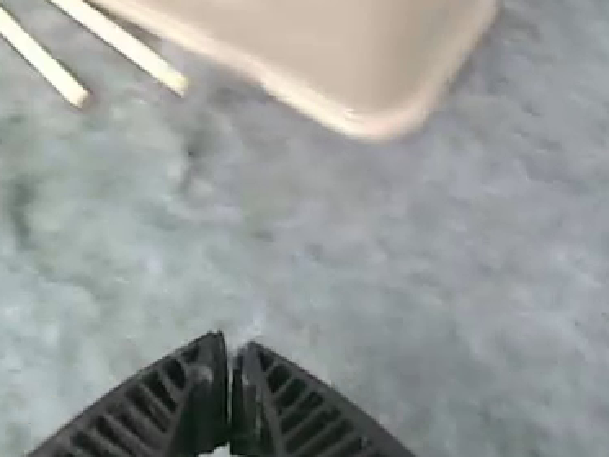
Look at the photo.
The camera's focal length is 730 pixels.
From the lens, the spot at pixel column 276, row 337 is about 17.8 centimeters away.
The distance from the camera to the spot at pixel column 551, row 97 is 20.8 centimeters.
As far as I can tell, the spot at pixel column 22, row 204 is 19.4 centimeters from the camera.
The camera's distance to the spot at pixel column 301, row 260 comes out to 18.7 centimeters.
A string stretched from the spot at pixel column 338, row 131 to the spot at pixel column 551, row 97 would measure 6.0 centimeters.
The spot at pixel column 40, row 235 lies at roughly 19.0 centimeters from the camera.
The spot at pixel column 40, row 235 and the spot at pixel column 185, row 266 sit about 4.0 centimeters from each other.
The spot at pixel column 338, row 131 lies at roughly 20.3 centimeters from the camera.
